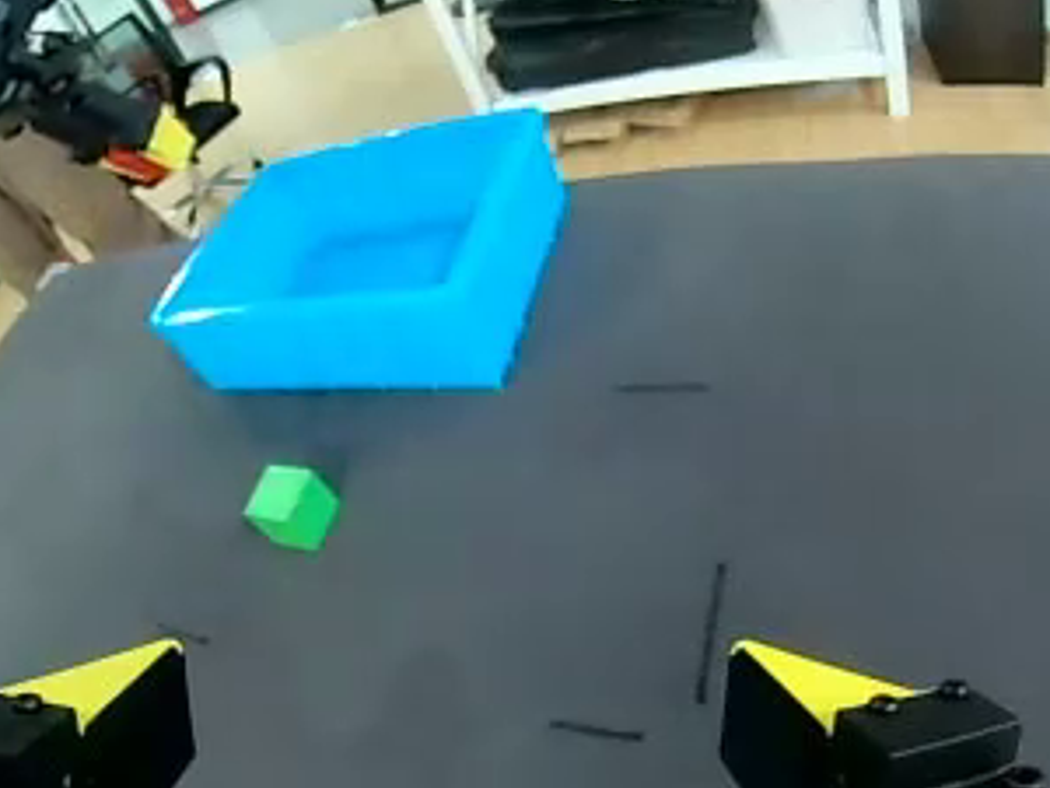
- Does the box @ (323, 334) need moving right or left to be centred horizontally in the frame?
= right
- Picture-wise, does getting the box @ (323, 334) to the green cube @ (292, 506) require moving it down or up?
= down
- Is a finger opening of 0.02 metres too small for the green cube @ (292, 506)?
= Yes.
